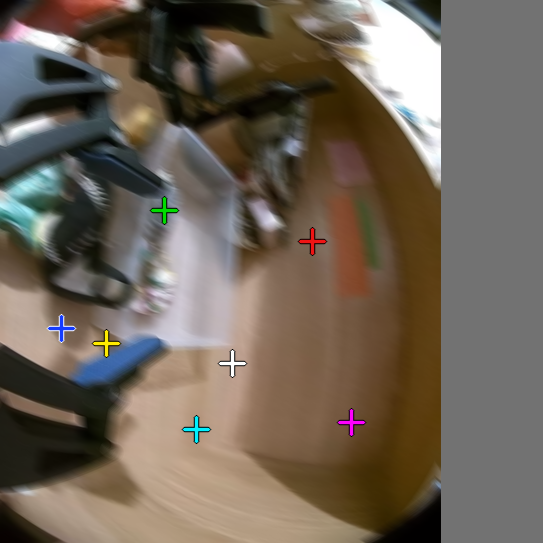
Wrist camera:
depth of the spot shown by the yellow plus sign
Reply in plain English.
That's 19.6 cm.
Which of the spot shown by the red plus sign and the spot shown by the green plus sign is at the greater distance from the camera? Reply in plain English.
The more distant is the spot shown by the red plus sign.
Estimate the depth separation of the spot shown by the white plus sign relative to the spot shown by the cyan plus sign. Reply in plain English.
9.0 cm.
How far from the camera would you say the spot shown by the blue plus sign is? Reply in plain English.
Estimated at 15.6 cm.
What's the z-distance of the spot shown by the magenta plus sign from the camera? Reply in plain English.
Maybe 21.9 cm.
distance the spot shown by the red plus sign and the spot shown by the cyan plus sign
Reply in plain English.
41.4 cm or so.
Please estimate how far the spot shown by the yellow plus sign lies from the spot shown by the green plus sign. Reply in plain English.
About 16.6 cm apart.
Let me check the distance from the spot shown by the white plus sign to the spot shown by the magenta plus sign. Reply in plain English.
~26.1 cm
